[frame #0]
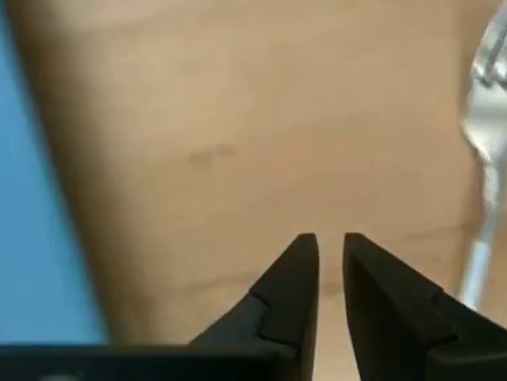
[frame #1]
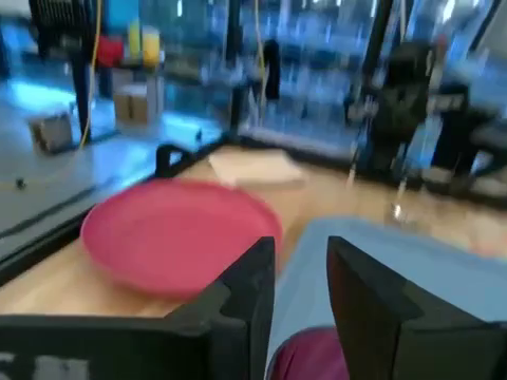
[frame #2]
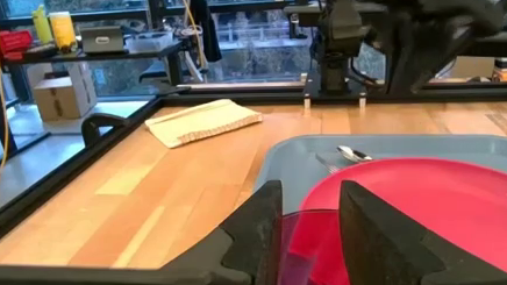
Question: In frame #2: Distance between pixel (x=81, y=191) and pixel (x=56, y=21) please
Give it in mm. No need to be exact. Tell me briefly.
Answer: Straight line: 1957 millimetres.

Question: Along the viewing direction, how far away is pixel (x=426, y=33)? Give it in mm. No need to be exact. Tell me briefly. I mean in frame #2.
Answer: Approximately 389 millimetres.

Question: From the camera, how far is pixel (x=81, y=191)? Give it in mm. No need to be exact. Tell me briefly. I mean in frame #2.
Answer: It's 549 millimetres away.

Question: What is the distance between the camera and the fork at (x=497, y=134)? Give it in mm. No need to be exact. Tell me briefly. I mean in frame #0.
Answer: Somewhere near 138 millimetres.

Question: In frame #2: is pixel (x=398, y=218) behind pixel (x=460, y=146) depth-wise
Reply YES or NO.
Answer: NO

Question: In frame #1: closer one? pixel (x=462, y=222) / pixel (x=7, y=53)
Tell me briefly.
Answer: It's pixel (x=462, y=222).

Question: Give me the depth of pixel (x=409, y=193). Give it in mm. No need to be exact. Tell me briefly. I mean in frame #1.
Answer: Pixel (x=409, y=193) sits about 764 millimetres away.

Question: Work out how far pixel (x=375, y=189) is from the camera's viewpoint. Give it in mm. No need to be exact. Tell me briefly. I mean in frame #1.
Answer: Roughly 765 millimetres.

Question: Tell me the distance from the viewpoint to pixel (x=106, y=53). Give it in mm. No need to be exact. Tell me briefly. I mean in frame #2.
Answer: 2048 millimetres, roughly.

